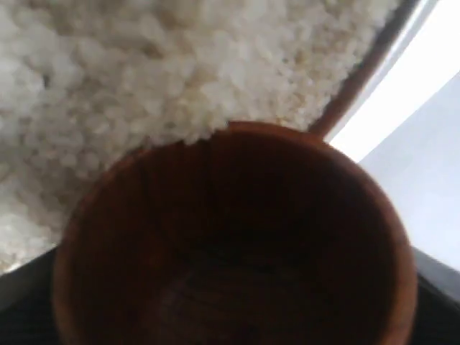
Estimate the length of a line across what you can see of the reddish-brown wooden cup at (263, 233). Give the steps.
Real size ≈ 7.2 cm
Opposite edges: (64, 233), (405, 233)
Apparent size = 405 − 64 = 341 px
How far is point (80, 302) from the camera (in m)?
0.07
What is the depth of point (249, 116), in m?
0.10
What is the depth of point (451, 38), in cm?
21.9
